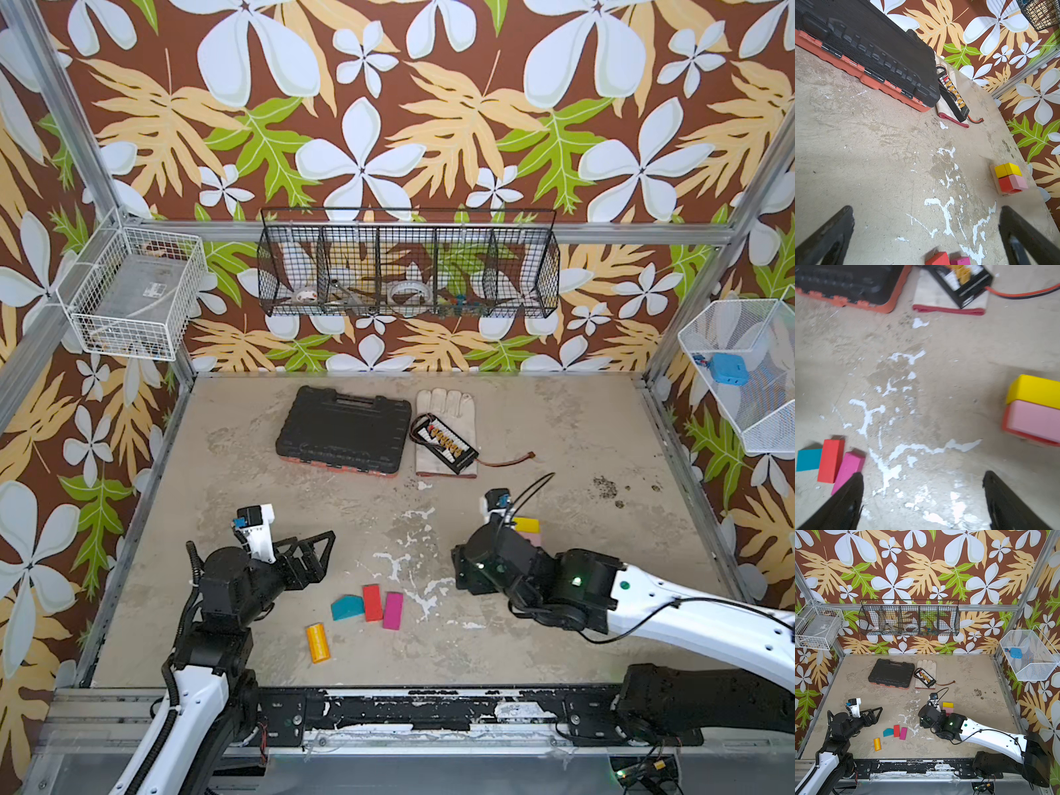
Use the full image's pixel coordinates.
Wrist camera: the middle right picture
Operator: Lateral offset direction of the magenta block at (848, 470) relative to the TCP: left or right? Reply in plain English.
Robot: Measured against the claw, the magenta block at (848, 470) lies left.
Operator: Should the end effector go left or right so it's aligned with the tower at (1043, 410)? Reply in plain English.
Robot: With respect to the fingers, the tower at (1043, 410) is located on the right.
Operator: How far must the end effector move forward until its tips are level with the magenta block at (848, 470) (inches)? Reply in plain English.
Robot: Counting only the direction the gripper points, the magenta block at (848, 470) is ahead of the jaw tips by 3.8 in.
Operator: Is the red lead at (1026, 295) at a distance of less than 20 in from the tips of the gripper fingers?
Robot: yes
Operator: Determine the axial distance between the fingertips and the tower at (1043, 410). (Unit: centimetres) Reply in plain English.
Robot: The forward distance from the fingertips along the approach axis to the tower at (1043, 410) is 7.1 cm.
